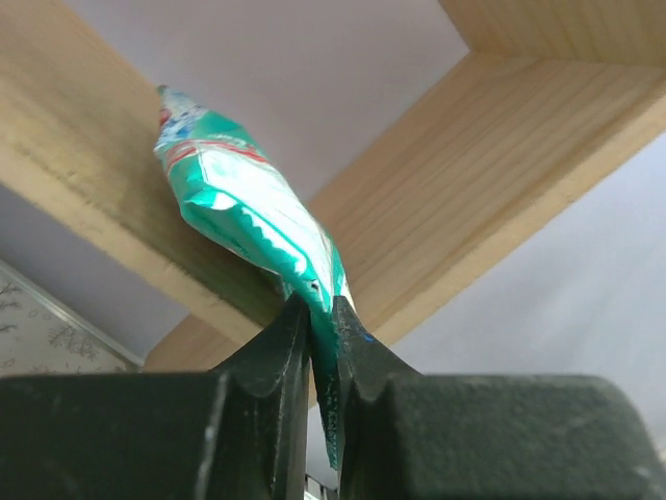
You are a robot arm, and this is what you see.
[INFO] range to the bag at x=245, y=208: 125 mm
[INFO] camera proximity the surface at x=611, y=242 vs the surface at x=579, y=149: The surface at x=579, y=149
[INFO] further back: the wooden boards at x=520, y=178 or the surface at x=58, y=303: The surface at x=58, y=303
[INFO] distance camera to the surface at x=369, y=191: 294 mm
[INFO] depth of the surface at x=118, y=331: 406 mm
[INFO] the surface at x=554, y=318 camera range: 462 mm
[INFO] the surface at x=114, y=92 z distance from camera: 236 mm
